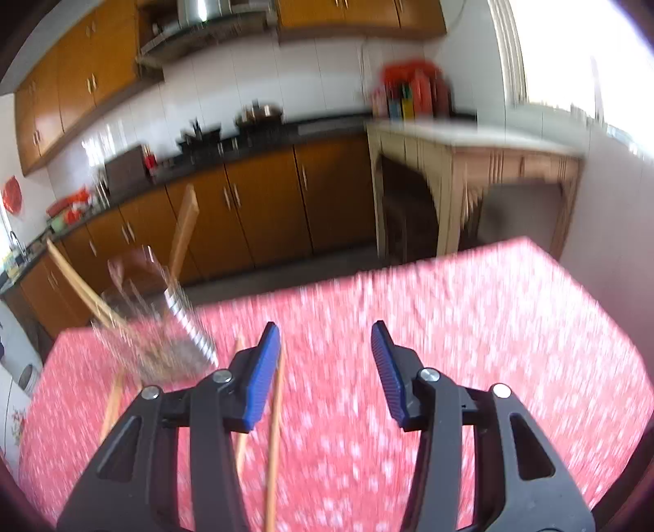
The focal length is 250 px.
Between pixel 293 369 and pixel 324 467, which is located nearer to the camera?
pixel 324 467

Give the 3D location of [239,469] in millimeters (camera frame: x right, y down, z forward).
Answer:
(-90, 211, 187)

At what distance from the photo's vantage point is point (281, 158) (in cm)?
118.9

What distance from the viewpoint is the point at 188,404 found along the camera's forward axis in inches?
2.49

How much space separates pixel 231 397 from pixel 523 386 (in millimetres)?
319

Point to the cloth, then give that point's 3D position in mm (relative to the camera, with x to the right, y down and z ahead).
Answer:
(320, 436), at (-6, 176, 218)

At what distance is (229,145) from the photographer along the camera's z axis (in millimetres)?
1281

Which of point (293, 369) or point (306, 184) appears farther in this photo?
point (306, 184)

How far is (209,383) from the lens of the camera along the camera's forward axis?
69 millimetres

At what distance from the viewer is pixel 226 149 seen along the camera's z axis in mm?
1253

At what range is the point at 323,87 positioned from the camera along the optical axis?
1446 millimetres

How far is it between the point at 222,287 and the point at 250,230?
1.352 ft

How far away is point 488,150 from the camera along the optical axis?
0.512 m

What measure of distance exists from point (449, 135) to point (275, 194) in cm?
94.4

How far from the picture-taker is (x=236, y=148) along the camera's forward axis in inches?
48.62

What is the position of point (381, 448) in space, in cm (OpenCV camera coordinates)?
(5.5, 18.0, 19.8)

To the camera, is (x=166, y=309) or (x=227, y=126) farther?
(x=227, y=126)

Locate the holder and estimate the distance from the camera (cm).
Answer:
[160, 332], 23.6 cm

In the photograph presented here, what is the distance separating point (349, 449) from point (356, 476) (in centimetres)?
3.1
